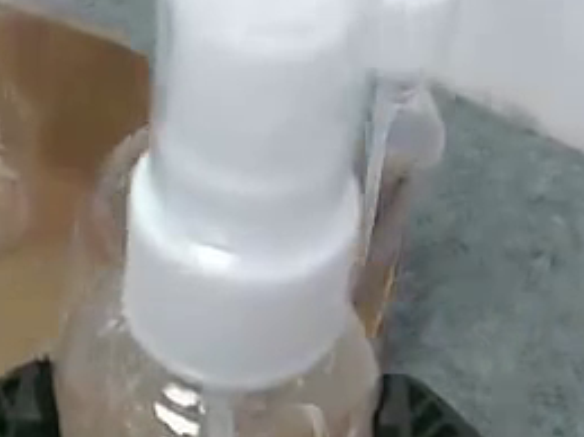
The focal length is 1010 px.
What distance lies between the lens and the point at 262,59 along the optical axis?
8.0 cm

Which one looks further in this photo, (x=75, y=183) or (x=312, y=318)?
(x=75, y=183)

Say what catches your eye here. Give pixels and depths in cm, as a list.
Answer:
- upright spray bottle (237,172): 8.8 cm

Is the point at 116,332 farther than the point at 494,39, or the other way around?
the point at 494,39

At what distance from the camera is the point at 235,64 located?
3.18 inches

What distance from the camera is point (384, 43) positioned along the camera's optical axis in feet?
0.644

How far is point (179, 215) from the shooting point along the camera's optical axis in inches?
3.70

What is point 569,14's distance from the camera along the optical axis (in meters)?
0.356

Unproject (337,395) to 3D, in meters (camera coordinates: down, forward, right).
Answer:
(0.020, 0.119, 0.005)

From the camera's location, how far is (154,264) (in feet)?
0.323

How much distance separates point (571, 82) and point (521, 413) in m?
0.136

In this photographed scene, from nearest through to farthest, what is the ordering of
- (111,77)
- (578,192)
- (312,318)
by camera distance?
1. (312,318)
2. (111,77)
3. (578,192)

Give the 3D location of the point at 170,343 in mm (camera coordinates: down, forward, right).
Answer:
(13, 104, -13)

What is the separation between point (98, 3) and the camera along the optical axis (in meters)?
0.359

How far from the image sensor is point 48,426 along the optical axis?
119 mm

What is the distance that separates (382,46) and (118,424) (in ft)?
0.346

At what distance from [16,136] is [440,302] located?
135 millimetres
